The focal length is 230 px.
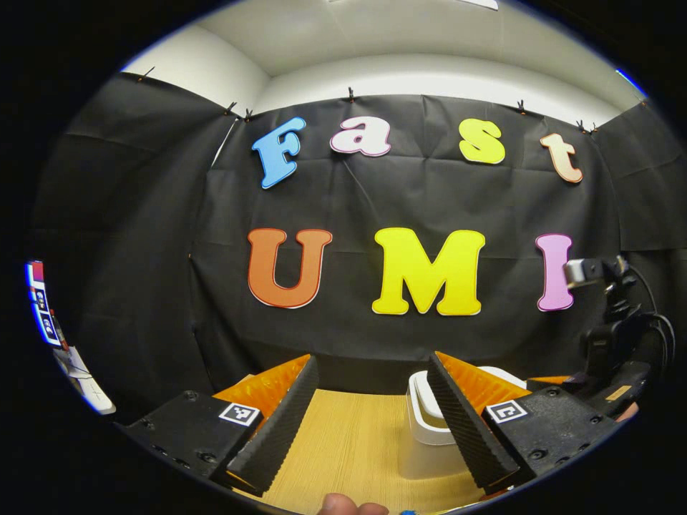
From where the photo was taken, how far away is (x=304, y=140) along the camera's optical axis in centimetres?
81.6

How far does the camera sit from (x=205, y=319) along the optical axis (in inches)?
26.50

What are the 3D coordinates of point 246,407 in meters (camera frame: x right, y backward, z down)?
(-0.044, -0.071, 0.071)

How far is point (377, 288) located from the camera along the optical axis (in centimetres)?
65.0

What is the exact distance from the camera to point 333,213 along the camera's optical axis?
724 mm

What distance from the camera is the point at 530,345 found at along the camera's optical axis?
499mm

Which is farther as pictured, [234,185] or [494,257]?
[234,185]

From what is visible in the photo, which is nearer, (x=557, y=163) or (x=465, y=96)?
(x=557, y=163)

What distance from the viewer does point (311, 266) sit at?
27.26 inches

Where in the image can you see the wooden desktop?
(351, 443)

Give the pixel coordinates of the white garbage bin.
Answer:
(429, 436)

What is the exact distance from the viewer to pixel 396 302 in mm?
638

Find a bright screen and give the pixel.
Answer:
(44, 305)

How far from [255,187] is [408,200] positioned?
58.0cm

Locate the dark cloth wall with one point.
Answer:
(135, 235)

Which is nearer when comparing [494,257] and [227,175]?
[494,257]

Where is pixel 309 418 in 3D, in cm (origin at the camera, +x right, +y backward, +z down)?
(-11.0, -45.9, 47.5)

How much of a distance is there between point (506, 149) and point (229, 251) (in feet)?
3.68

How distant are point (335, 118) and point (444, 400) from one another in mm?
1058

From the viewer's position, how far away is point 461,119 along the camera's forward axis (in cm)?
69.6

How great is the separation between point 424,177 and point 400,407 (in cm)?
82.2
